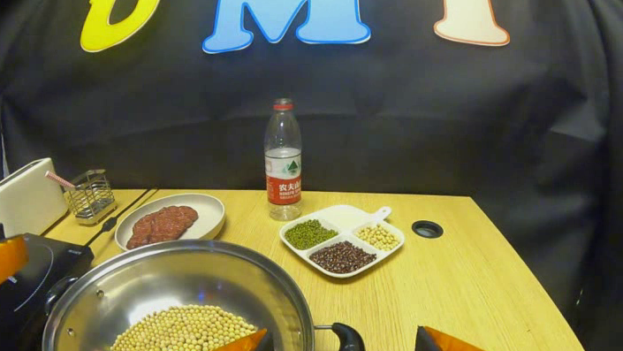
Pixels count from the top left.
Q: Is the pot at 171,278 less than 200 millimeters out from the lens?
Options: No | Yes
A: No
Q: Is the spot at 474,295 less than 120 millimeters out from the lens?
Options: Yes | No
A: No
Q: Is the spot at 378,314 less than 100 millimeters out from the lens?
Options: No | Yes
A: No
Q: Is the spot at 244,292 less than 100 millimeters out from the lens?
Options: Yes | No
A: No
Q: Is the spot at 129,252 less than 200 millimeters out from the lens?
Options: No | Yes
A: No
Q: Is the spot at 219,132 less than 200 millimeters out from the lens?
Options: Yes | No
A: No
